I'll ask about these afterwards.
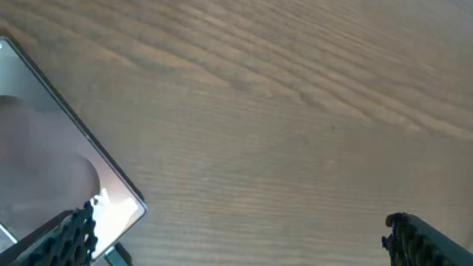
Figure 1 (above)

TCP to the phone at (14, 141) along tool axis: 16.1 cm
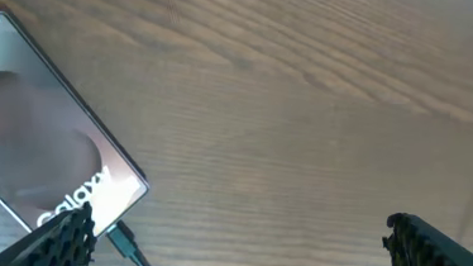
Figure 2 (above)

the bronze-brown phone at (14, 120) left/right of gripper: left
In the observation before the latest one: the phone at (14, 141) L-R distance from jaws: left by 15.9 cm
